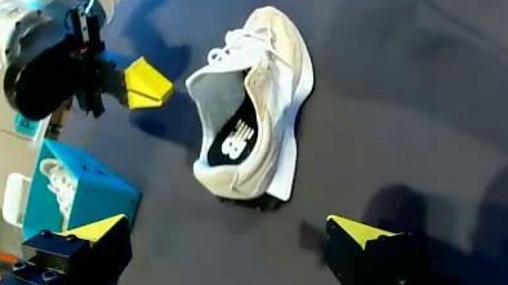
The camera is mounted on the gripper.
Question: Taking x as the pixel column, increasing rightward, which object would argmin over x return: the blue shoebox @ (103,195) or the insole?
1. the blue shoebox 2. the insole
Answer: 1

Question: Which side of the shoe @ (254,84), right or left in the camera view, faces away from the blue shoebox?
1. left 2. right
Answer: 2

Question: To stretch a string straight from the camera to one object, which needs the shorter string, the blue shoebox or the shoe?
1. the shoe 2. the blue shoebox
Answer: 1

